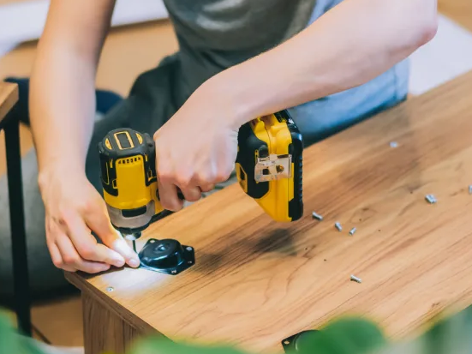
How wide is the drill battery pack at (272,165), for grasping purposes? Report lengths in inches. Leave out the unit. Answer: 2.4
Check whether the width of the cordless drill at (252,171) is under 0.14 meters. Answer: yes
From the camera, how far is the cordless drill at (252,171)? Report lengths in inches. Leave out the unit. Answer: 46.2
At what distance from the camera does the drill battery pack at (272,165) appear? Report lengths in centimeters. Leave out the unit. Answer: 116.9
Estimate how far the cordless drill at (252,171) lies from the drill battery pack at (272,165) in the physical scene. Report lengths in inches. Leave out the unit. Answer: 0.8
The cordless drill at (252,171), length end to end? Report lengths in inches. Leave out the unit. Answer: 7.1
